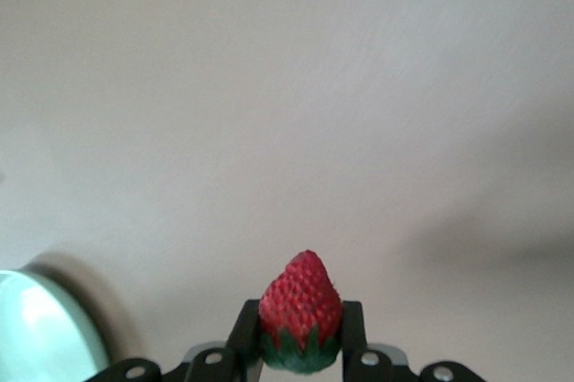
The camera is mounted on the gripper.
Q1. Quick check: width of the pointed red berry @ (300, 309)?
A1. The physical width of the pointed red berry @ (300, 309) comes out to 1 in.

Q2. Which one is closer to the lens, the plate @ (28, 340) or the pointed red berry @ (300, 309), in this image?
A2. The plate @ (28, 340) and the pointed red berry @ (300, 309) differ in depth, and the closer of them is the pointed red berry.

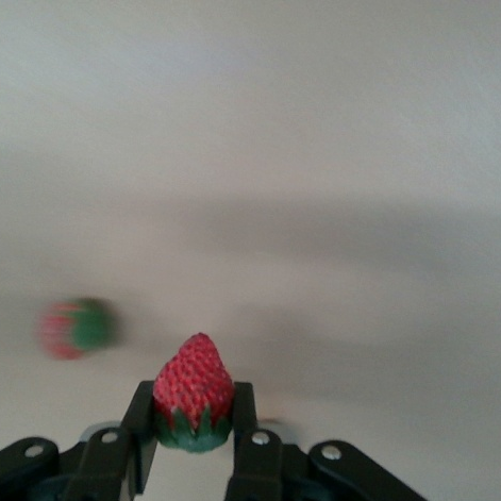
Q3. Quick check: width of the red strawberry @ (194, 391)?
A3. The physical width of the red strawberry @ (194, 391) comes out to 1 in.

